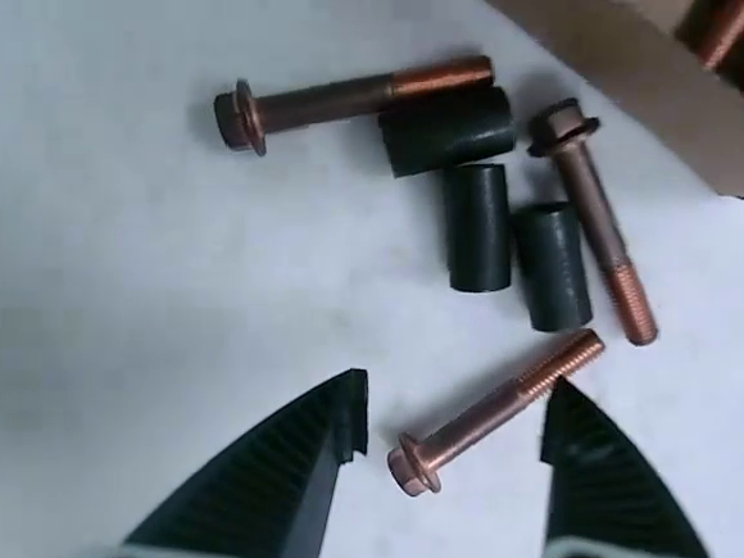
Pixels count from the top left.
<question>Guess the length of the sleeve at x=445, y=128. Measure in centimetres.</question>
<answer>3.3</answer>
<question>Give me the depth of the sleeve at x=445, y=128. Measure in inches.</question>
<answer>5.9</answer>
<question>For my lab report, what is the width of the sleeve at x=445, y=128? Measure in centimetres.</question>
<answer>2.0</answer>
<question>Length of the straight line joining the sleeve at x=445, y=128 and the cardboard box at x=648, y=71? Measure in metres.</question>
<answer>0.048</answer>
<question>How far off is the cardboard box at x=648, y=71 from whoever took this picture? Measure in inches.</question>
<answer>5.0</answer>
